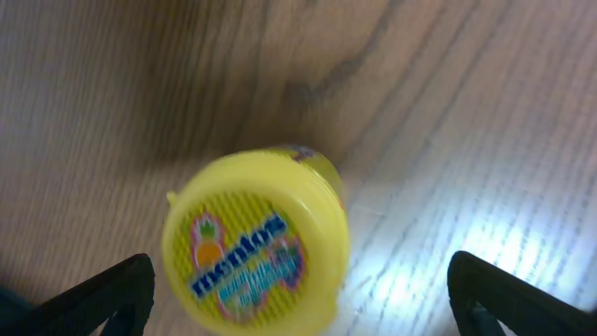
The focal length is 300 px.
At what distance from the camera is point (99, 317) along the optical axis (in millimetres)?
74

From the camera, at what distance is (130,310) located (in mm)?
86

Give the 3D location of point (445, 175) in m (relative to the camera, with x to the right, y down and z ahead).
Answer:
(0.079, 0.005, 0.160)

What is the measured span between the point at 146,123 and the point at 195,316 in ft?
0.427

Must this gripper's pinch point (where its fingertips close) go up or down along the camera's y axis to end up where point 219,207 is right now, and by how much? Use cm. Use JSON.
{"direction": "up", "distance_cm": 2.4}

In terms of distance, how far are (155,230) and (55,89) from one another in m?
0.106

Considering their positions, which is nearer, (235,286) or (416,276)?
(235,286)

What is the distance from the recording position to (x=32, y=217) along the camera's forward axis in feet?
0.645

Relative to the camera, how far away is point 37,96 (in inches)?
7.33

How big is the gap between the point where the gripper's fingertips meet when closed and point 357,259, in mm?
86

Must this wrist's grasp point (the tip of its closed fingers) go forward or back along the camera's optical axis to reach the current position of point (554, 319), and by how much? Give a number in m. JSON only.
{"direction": "back", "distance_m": 0.038}

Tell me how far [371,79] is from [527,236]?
0.117 meters

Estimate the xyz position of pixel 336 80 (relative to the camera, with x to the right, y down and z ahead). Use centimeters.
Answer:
(2.2, -4.6, 16.2)

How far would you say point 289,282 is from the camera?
7.8 centimetres

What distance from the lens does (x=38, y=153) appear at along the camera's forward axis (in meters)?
0.191

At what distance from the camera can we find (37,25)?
181mm

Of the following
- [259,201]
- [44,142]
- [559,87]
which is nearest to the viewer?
[259,201]

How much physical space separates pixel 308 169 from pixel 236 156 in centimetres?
2.1

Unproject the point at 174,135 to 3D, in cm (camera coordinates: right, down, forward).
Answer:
(-7.1, -1.8, 17.7)

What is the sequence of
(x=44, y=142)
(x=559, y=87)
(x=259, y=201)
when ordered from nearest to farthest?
(x=259, y=201) → (x=559, y=87) → (x=44, y=142)

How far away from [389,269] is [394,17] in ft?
0.444

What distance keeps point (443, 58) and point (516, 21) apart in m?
0.037

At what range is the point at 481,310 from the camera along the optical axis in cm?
7.6

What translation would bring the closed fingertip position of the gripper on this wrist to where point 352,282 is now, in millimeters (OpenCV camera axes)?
(33, 32, 78)

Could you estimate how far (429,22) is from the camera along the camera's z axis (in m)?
0.152

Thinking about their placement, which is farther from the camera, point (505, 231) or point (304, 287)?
point (505, 231)
